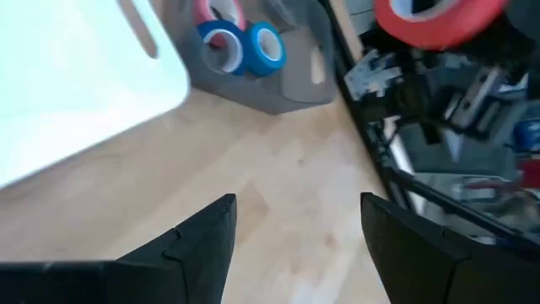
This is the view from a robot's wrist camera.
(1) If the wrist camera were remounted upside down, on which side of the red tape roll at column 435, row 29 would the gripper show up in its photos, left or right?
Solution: right
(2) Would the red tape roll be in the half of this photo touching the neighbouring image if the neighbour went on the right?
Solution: yes
